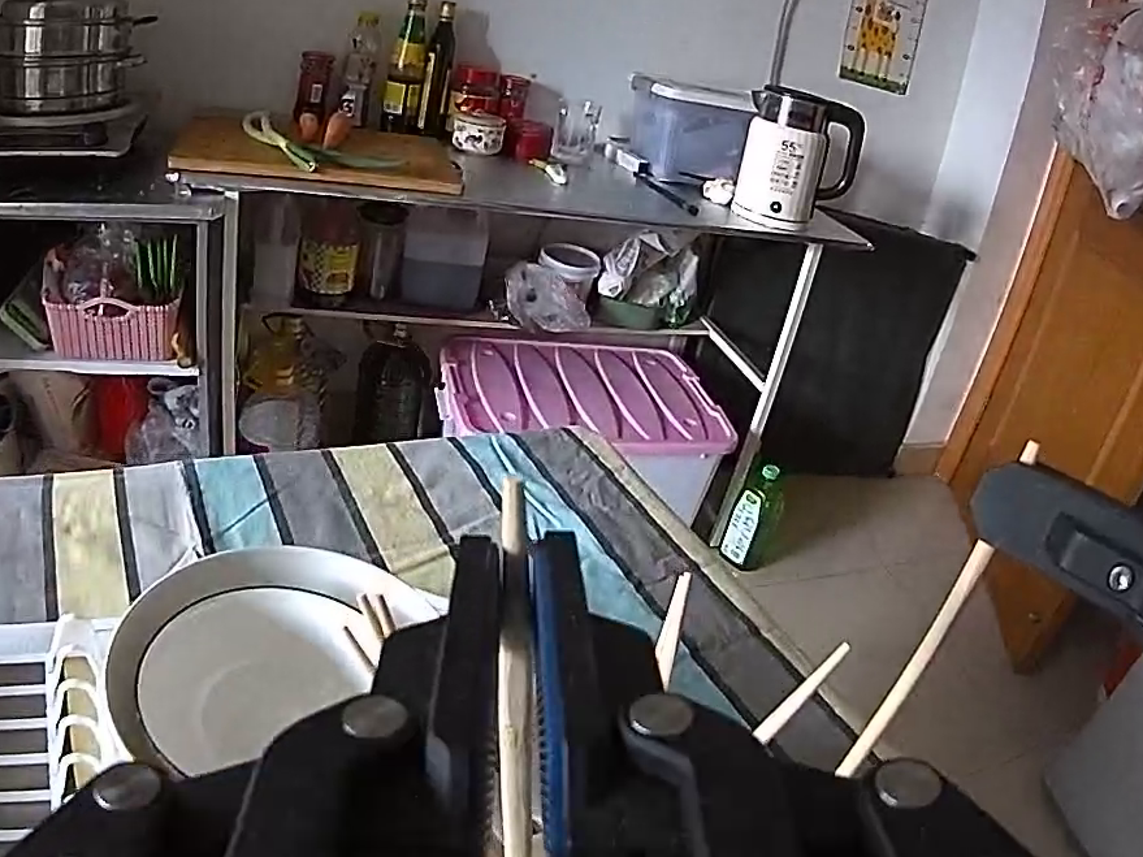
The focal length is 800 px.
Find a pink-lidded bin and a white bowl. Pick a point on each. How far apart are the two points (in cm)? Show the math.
Pink-lidded bin: pixel (589, 388), depth ≈ 153.9 cm
White bowl: pixel (251, 661), depth ≈ 33.2 cm
Offset in the image plane ≈ 27.9 cm
Depth offset = 153.9 - 33.2 = 120.7 cm
Total distance = sqrt(offset in the image plane^2 + depth offset^2) = sqrt(27.9^2 + 120.7^2) = 123.9 cm
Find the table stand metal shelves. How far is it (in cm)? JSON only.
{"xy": [523, 198], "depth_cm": 123.9}
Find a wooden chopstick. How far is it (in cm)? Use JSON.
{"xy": [518, 758], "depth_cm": 11.2}
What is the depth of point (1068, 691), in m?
1.322
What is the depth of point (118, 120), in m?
1.088
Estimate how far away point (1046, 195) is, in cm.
171.5
